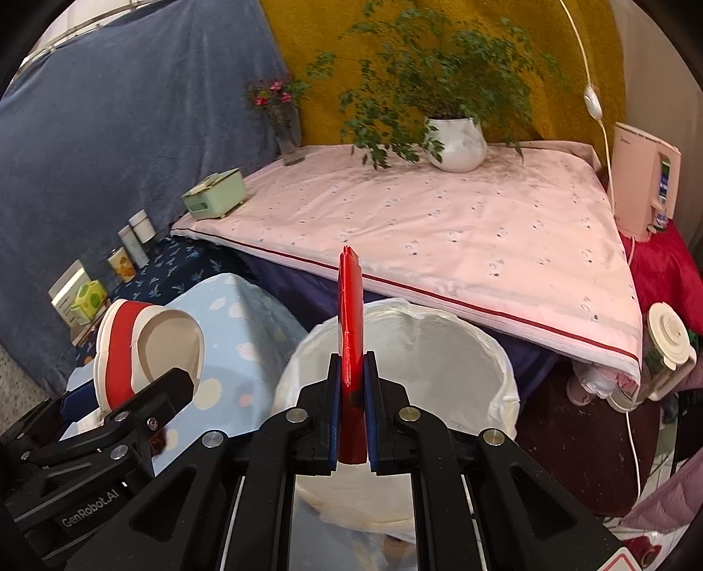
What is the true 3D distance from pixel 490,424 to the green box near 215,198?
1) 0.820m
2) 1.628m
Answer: 1
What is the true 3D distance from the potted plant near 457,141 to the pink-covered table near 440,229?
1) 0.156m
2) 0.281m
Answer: 2
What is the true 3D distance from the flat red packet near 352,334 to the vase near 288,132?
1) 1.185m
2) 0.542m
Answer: 1
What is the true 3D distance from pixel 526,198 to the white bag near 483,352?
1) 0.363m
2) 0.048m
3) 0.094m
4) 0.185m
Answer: 1
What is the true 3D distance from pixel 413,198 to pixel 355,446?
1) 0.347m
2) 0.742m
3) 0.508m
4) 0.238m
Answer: 3
